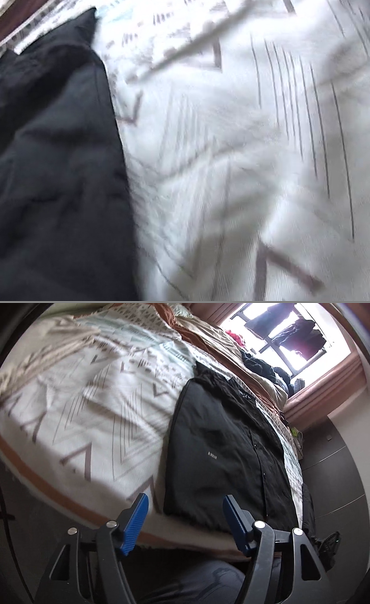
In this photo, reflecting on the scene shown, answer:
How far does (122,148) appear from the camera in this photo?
1.021 feet

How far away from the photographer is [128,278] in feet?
0.681

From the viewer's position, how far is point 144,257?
0.729 ft

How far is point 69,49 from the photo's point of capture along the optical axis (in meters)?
0.451

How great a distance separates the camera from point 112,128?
1.045 ft

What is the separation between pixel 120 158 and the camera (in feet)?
0.949
